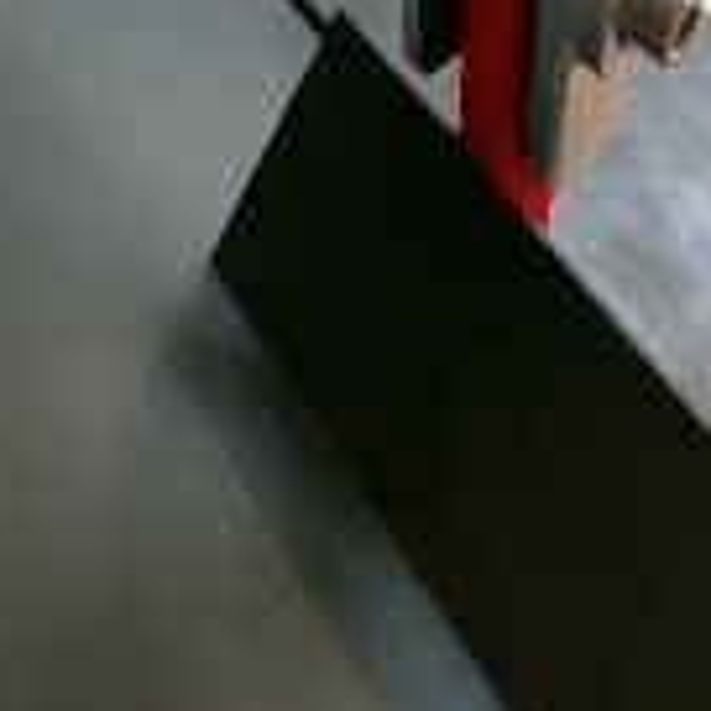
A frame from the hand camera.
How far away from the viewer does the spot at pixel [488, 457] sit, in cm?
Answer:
Approximately 14.0 centimeters.
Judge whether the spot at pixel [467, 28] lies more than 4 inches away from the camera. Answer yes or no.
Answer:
Yes.
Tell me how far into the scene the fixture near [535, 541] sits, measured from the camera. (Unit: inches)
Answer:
Roughly 5.3 inches from the viewpoint.
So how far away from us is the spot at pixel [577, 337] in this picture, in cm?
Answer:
13.1 centimeters, roughly.
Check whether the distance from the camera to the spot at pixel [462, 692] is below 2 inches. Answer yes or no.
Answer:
No.
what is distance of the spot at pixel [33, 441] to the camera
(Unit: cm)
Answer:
10.9 centimeters or so.
